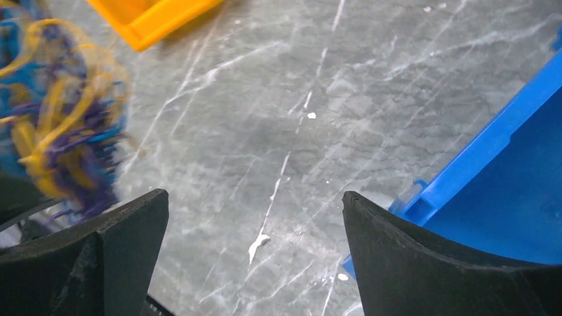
To end up at the blue bin near (x=487, y=205), should the orange bin near (x=146, y=13) be nudged left or right?
right
Considering only the image's vertical axis, to reach the orange bin near (x=146, y=13), which way does the blue bin near (x=487, y=205) need to move?
up
